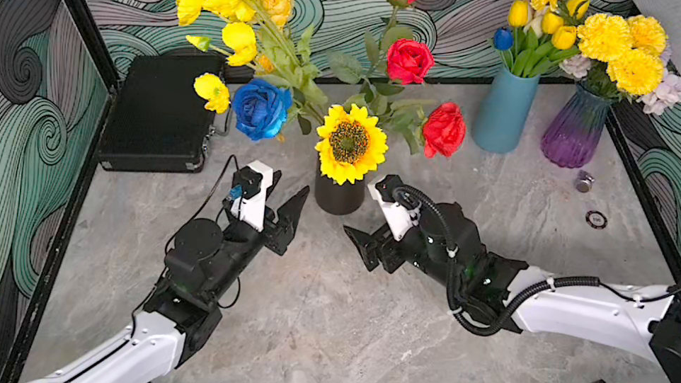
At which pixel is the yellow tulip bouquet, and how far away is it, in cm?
(527, 44), 89.3 cm
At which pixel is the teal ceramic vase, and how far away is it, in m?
(501, 121), 1.024 m
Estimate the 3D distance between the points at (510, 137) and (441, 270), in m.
0.484
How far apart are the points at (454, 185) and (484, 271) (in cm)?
39.9
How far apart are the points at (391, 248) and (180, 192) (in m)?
0.494
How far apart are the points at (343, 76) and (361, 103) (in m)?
0.064
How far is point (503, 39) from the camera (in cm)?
88.3
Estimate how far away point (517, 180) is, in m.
1.062
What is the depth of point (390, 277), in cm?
92.1
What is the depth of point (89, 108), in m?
1.182
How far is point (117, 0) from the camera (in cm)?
111.0
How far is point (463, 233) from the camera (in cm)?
62.9
